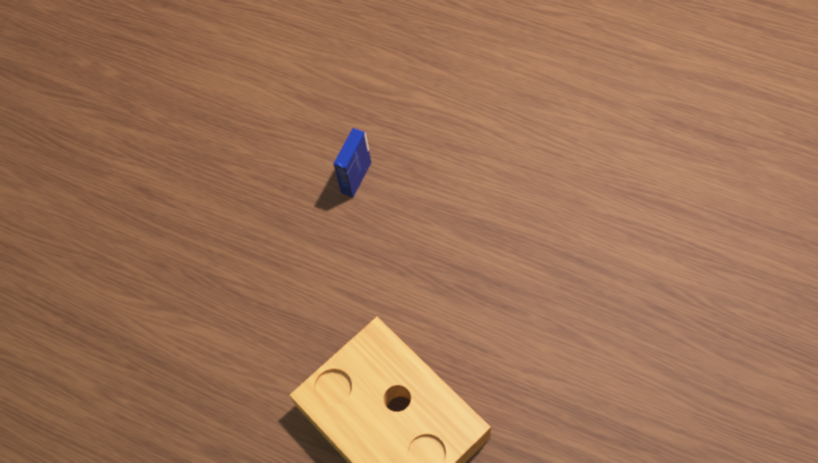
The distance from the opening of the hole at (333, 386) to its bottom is 0.006 metres.
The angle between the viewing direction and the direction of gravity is 28°.
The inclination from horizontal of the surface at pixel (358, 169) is 90°.
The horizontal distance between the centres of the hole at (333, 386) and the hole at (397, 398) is 0.063 metres.
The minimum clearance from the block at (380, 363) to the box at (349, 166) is 0.158 metres.
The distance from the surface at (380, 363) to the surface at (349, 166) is 0.213 metres.
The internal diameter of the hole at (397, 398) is 0.026 metres.
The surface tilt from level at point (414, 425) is 0°.
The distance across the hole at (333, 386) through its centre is 0.037 metres.
